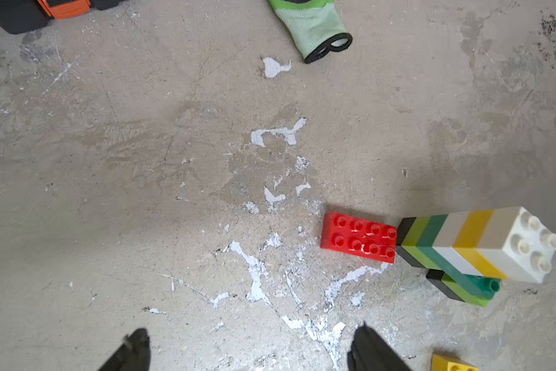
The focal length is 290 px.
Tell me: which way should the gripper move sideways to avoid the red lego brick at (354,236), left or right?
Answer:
left
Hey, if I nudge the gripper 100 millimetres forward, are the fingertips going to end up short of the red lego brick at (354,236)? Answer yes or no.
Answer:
yes
